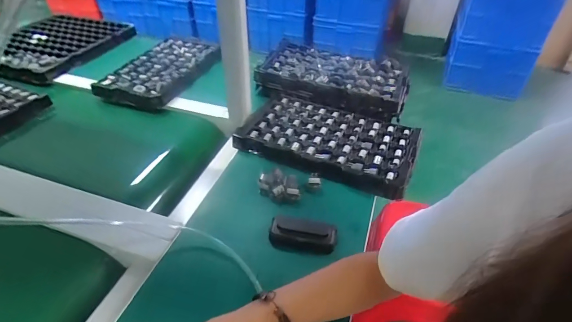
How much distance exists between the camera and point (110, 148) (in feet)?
3.140

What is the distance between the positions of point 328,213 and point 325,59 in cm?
50.2

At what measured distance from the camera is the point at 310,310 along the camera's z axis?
0.414m

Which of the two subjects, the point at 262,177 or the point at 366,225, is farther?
the point at 262,177

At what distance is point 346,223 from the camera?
57.5 centimetres

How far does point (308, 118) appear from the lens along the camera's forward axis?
0.805 metres

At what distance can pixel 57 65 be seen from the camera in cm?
97.5

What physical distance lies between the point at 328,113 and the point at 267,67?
0.681ft

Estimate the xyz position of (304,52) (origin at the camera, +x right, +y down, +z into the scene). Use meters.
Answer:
(0.053, -0.311, 0.982)

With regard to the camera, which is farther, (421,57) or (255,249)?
(421,57)

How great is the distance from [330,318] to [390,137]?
0.429 metres

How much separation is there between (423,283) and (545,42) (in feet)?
7.813

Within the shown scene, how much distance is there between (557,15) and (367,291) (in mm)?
2433

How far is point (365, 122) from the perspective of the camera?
0.785 m

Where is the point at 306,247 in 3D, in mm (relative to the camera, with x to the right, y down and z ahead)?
(33, 137, 547)

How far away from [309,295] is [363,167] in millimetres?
310

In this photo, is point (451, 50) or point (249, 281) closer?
point (249, 281)

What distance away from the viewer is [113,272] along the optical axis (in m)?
0.598

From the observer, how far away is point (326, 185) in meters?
0.664

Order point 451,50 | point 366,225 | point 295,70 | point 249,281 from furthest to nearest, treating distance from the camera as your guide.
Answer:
1. point 451,50
2. point 295,70
3. point 366,225
4. point 249,281

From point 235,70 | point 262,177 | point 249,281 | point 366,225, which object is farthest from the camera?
point 235,70

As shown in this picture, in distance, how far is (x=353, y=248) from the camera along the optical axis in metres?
0.546

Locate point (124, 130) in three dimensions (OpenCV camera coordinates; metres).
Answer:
(-0.437, -0.082, 0.925)
